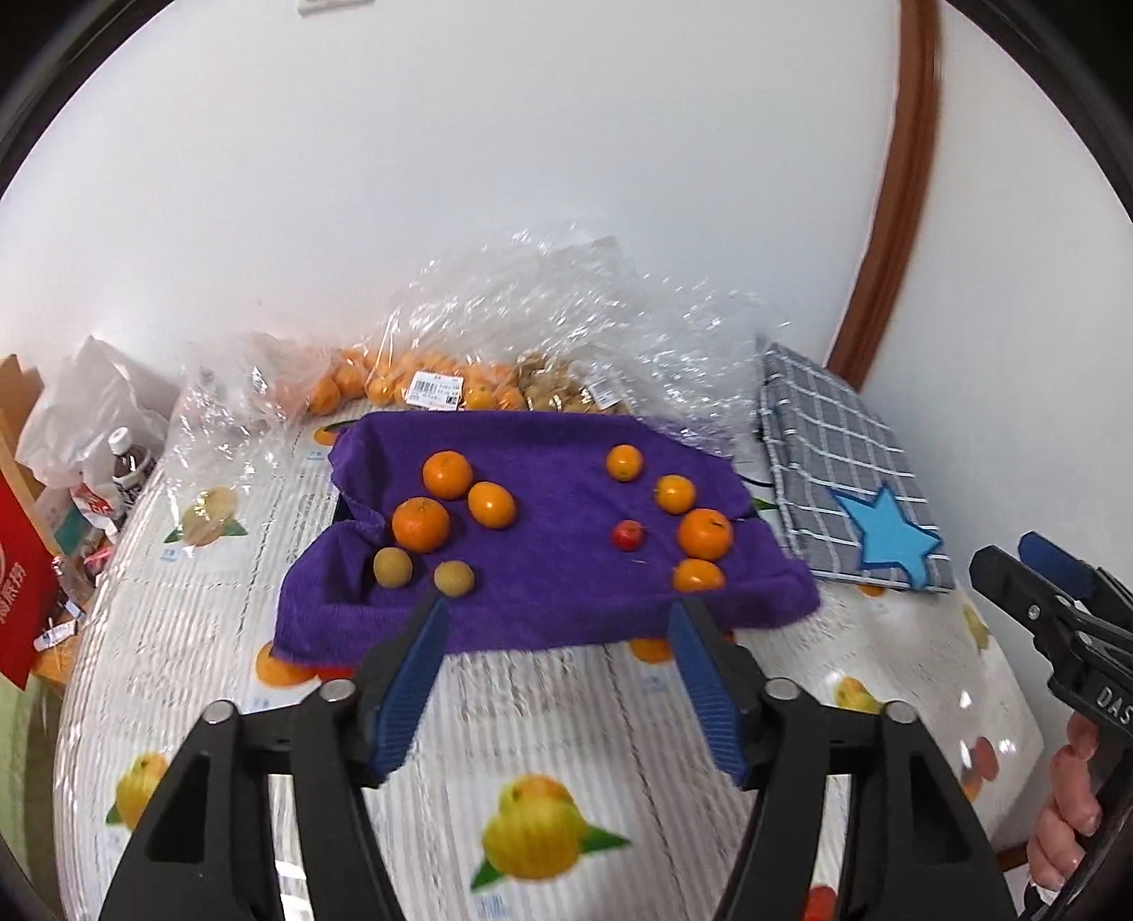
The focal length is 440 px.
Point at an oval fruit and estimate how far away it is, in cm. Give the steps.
Pixel: (418, 523)
Opposite edges: (391, 525), (449, 525)
Span in pixels = 449 - 391 = 58 px
Real span ≈ 4.1 cm
Distance = focal length * real span / span in pixels = 440 * 4.1 / 58 = 31.1 cm
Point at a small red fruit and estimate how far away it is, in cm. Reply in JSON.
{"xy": [627, 535], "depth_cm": 32.2}
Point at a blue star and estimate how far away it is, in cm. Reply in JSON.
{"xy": [891, 538], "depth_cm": 35.9}
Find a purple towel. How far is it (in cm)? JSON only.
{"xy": [552, 580], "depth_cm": 30.2}
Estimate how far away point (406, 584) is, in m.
0.273
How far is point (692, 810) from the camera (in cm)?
19.0
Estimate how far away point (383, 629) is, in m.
0.226
